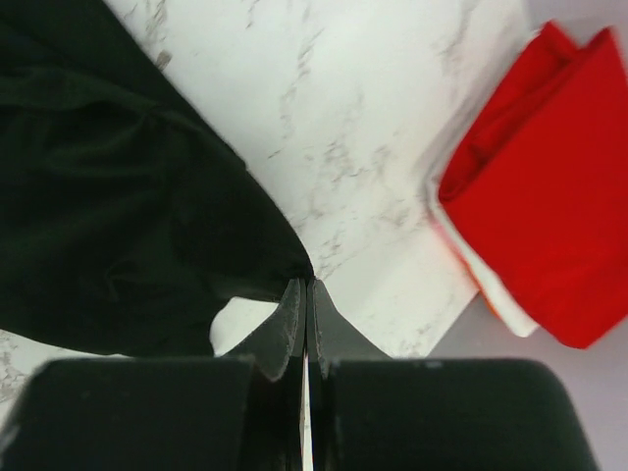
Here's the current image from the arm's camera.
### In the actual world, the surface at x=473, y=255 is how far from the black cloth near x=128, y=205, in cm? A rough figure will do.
30 centimetres

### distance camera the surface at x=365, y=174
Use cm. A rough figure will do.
33 centimetres

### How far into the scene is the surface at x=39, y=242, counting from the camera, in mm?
206 millimetres

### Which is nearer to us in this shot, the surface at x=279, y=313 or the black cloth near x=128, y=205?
the surface at x=279, y=313

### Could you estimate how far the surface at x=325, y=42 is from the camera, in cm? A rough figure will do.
28 centimetres

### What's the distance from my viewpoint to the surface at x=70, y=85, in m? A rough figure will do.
0.20 metres

